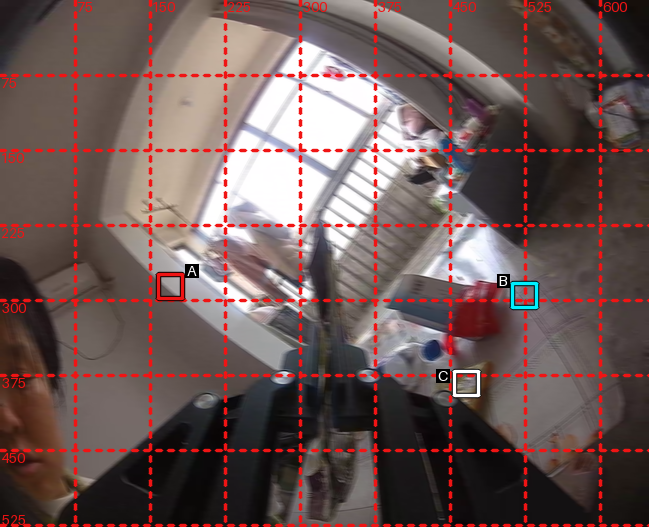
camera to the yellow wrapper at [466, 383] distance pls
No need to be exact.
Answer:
Approx. 25 cm
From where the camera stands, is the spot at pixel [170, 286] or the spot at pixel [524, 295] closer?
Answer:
The spot at pixel [524, 295]
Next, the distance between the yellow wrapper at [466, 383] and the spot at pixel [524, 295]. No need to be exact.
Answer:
Approx. 14 cm
